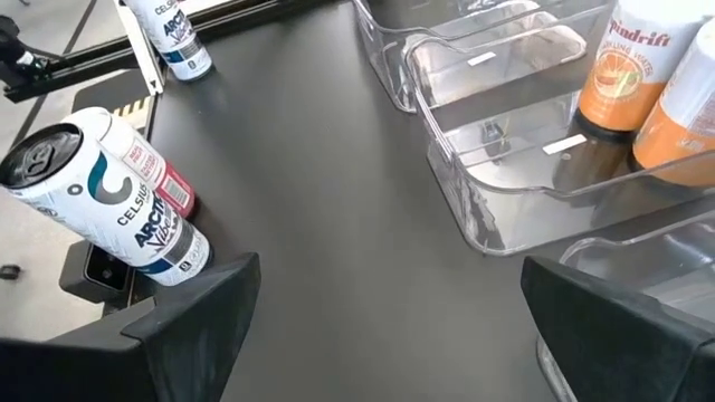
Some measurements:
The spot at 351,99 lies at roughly 44.4 centimetres from the camera.
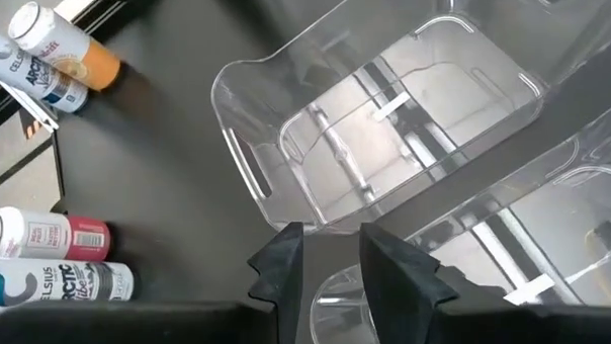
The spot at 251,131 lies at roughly 32.1 centimetres from the camera.
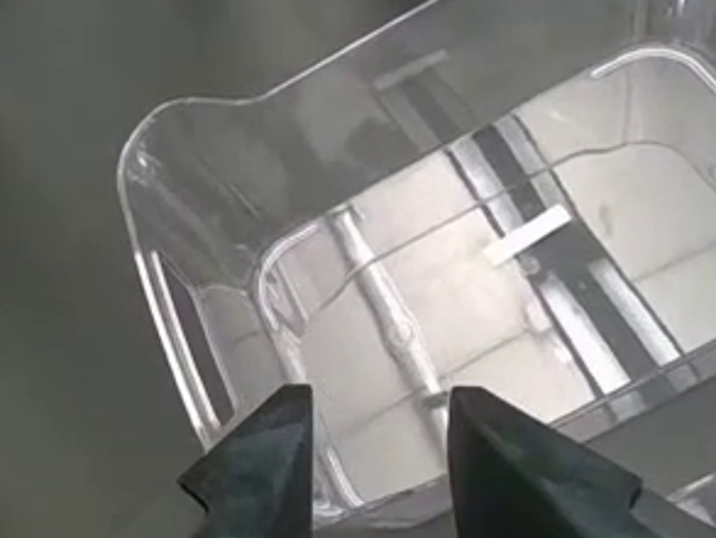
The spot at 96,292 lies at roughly 40.5 centimetres from the camera.
